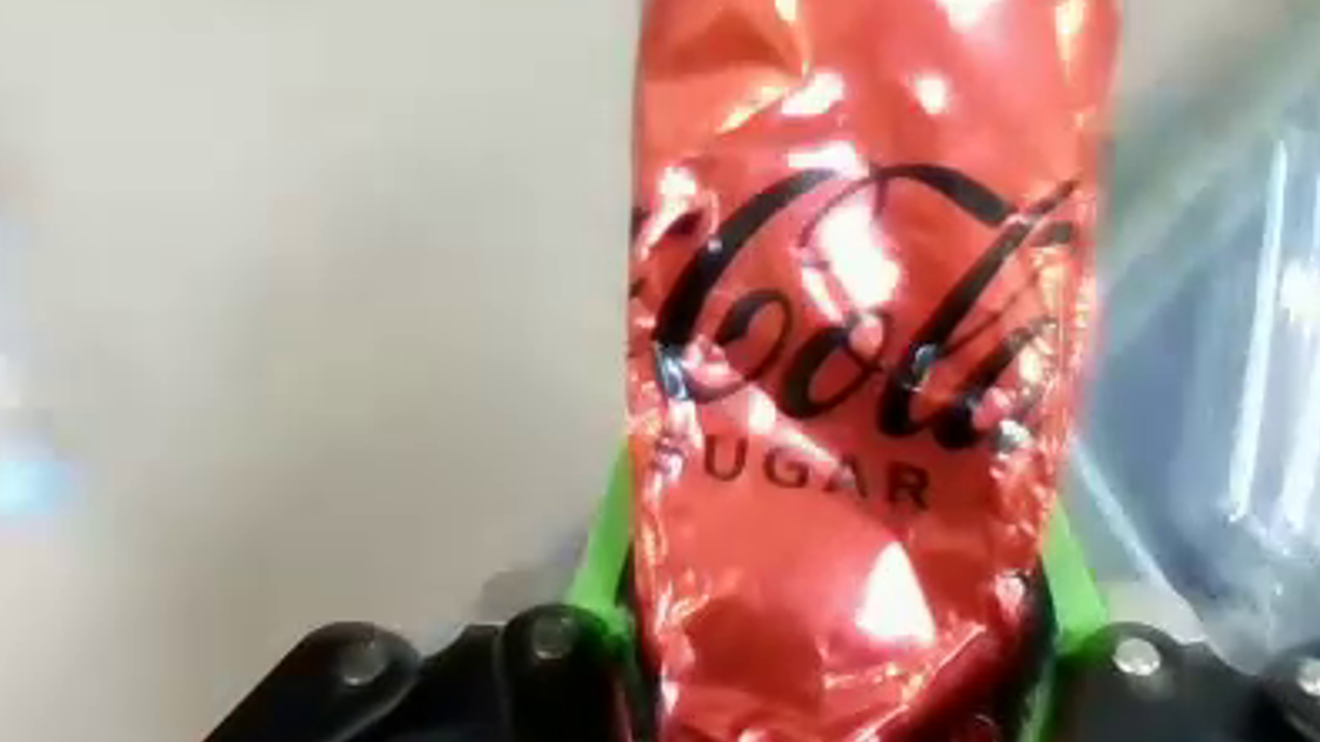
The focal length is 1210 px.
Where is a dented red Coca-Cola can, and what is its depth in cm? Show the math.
Location: (870, 61)
Opposite edges: (629, 373), (1075, 410)
Size in the image = √((1075 − 629)² + (410 − 373)²) = 448 px
True size ≈ 4.4 cm
Depth = focal length × true size / size in the image = 1210 × 4.4 / 448 = 11.9 cm
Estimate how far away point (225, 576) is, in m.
0.382
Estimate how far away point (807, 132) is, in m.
0.111
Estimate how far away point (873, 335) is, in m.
0.113
